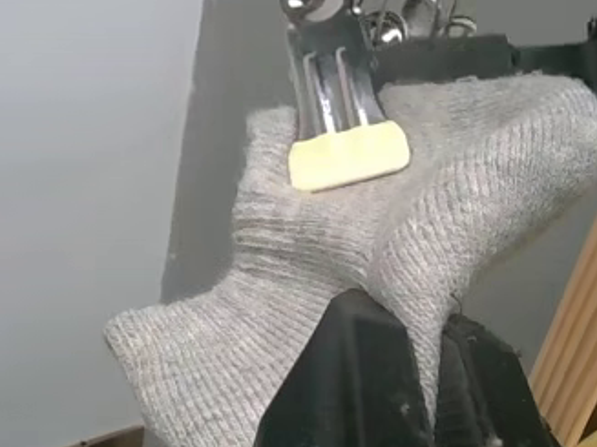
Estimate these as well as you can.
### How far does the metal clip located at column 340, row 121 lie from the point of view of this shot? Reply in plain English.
As far as I can tell, the metal clip located at column 340, row 121 is 6 inches from the camera.

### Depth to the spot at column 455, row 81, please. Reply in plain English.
In camera coordinates, the spot at column 455, row 81 has a depth of 6 inches.

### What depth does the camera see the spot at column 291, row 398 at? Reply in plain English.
Measured from the camera, the spot at column 291, row 398 is 3 inches away.

